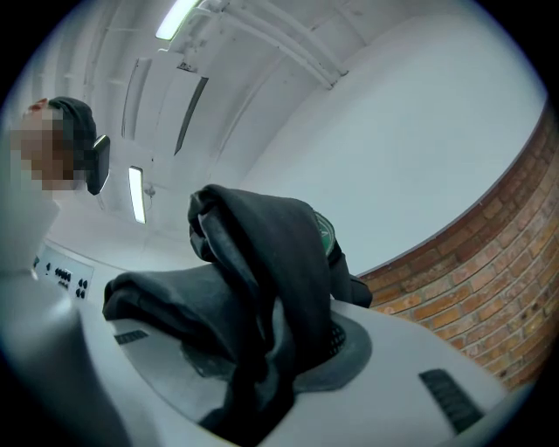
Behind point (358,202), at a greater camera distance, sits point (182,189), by 51.4 in.
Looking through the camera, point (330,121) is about 30.6 in away.
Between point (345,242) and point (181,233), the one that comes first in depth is point (345,242).
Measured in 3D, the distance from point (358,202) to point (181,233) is 143.6 in.
